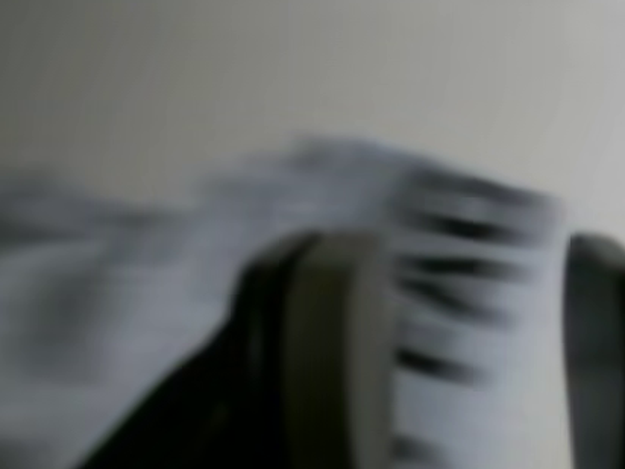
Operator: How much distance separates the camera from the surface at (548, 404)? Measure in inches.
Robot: 9.9 inches
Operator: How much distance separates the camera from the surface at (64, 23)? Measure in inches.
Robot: 14.2 inches
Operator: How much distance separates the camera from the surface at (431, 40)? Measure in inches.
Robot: 12.6 inches
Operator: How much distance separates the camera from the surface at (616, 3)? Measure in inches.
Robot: 12.2 inches
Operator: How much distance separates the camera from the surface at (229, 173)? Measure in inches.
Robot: 12.5 inches
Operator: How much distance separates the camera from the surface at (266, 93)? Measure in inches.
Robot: 12.9 inches
